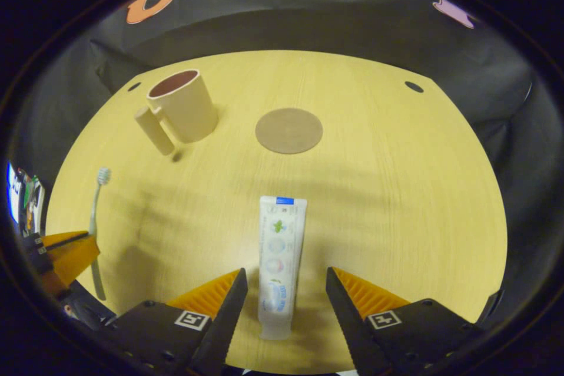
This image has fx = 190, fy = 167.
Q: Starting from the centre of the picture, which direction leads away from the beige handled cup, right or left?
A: right
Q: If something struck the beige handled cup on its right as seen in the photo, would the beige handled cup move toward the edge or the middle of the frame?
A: the edge
